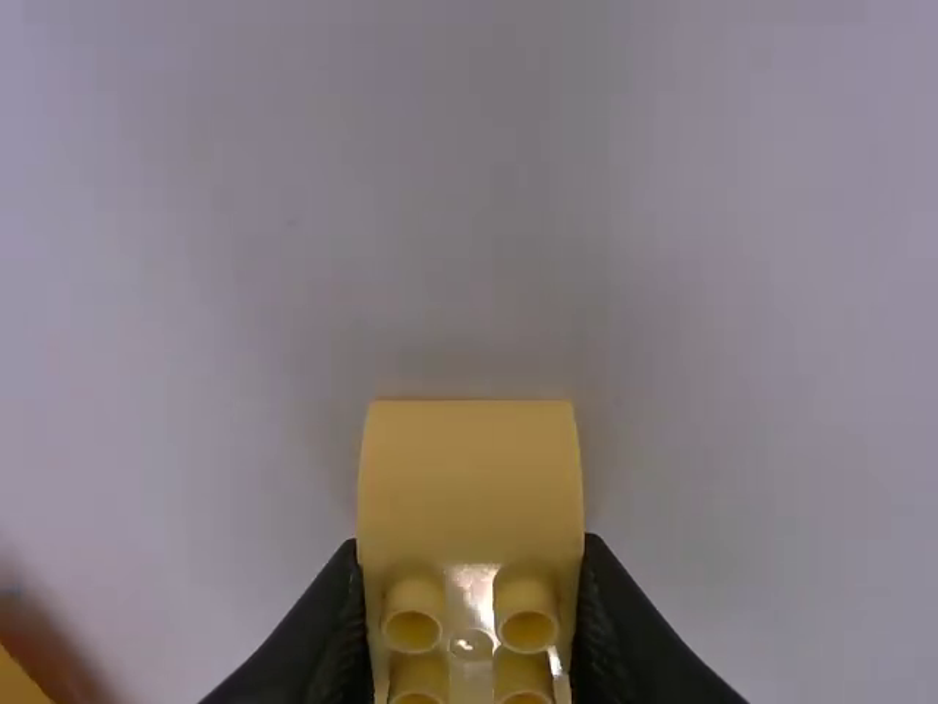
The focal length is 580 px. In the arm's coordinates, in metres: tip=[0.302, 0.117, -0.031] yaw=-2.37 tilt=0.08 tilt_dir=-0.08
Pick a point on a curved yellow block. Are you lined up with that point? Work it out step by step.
Curved yellow block: pixel (469, 486)
Where the gripper would land: (474, 569)
Error right in the image ≈ 0.000 m
Error up in the image ≈ 0.021 m
Image right, in the arm's axes = (cos(yaw), sin(yaw)) = (cos(-2.37), sin(-2.37)) = (-0.717, -0.697)
Image up, in the arm's axes = (-sin(yaw), cos(yaw)) = (0.697, -0.717)
Move = error right × image right + error up × image up = 0.000 × (-0.717, -0.697) + 0.021 × (0.697, -0.717) = (0.015, -0.015) m
New position = tip + move = (0.302, 0.117) + (0.015, -0.015) = (0.317, 0.102) m
Length of the move = √(0.015² + (-0.015)²) = 0.021 m
Lined up (within 0.02 m)? 0.021 ≥ 0.02, so no
